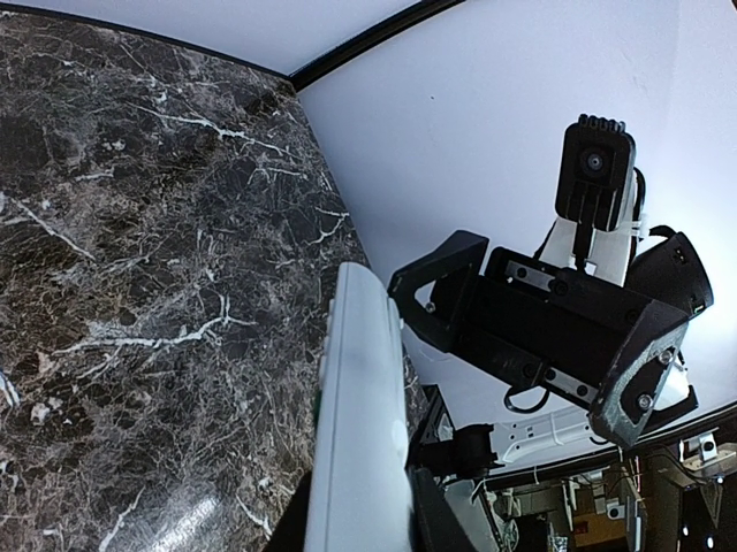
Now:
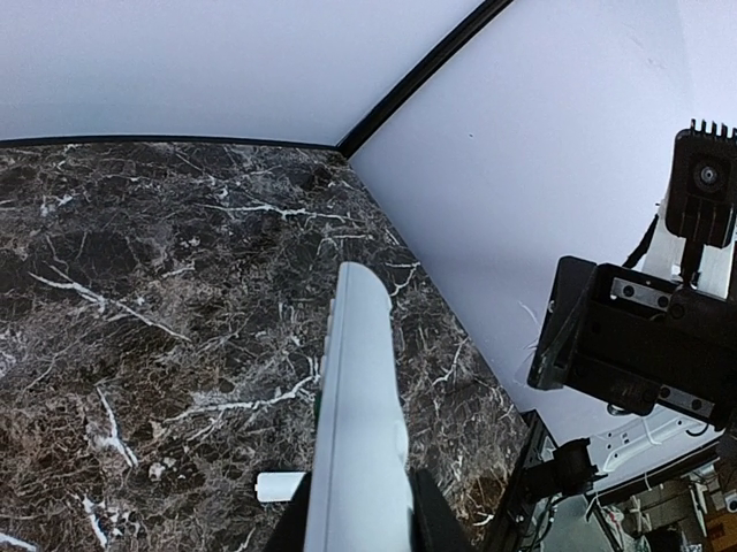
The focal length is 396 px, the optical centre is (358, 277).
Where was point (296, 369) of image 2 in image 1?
[206, 307]
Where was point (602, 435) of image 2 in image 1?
[507, 424]
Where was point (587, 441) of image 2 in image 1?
[491, 427]
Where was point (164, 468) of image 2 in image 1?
[48, 410]
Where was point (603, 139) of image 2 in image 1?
hidden
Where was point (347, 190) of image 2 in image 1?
[290, 123]
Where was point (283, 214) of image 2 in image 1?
[221, 133]
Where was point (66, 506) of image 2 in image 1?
out of view
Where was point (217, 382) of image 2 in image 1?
[117, 312]
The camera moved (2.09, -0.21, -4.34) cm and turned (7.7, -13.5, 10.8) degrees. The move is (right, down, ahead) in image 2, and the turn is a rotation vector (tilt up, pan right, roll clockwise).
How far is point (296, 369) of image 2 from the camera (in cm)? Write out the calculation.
In image 1: (206, 307)
Lens distortion: too large to triangulate
Depth ≈ 42.9 cm
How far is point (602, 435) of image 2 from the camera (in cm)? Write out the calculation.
In image 1: (507, 424)
Lens distortion: too large to triangulate
Depth ≈ 49.5 cm
